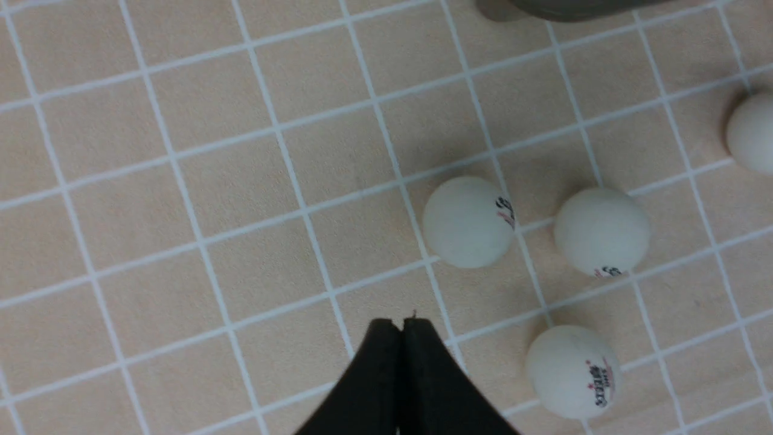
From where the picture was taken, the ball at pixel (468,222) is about twenty-three centimetres away.
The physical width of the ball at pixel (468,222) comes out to four centimetres.
